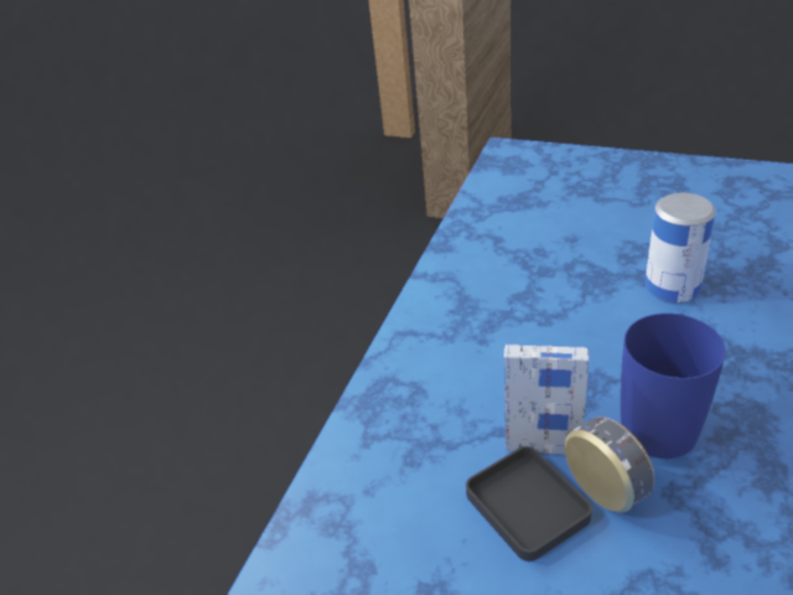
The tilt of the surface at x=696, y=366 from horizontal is 87°.
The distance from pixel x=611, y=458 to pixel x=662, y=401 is 80 mm.
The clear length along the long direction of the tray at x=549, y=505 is 94 mm.
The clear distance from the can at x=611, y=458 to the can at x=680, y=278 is 267 mm.
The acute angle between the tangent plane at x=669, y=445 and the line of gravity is 5°.
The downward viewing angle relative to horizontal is 39°.
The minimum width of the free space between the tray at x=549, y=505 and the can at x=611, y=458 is 9 mm.
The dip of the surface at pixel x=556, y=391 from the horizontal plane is 90°.
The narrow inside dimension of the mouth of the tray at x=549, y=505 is 78 mm.
